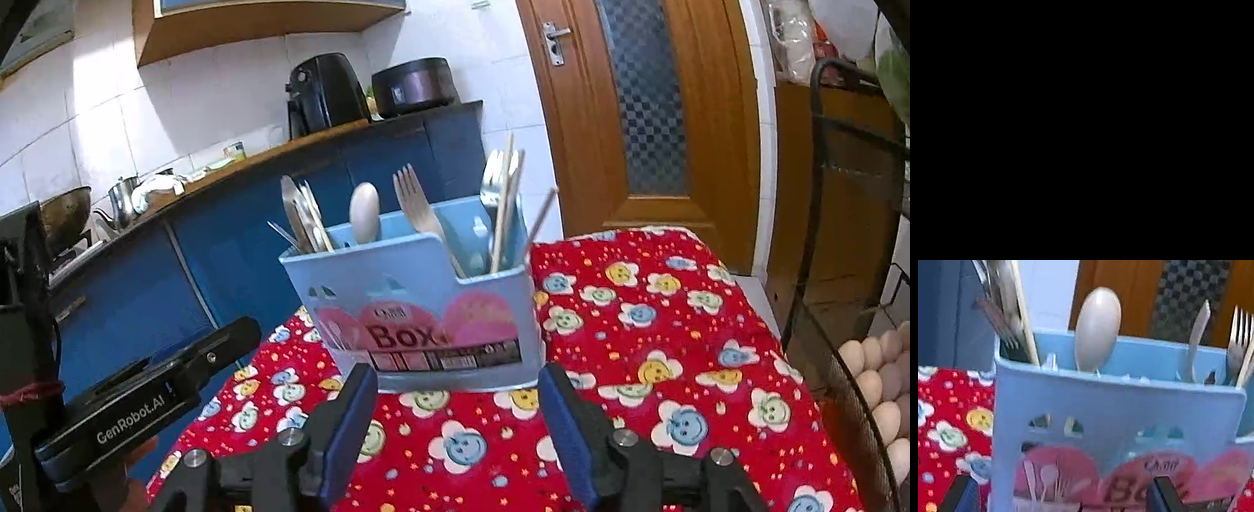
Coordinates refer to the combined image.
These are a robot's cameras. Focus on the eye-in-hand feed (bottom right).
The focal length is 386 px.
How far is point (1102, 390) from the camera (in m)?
0.20
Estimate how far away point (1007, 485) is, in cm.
23.0
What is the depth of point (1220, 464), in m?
0.24
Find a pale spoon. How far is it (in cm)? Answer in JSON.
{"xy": [1097, 328], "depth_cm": 24.3}
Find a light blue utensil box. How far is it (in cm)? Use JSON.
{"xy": [1124, 443], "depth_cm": 21.5}
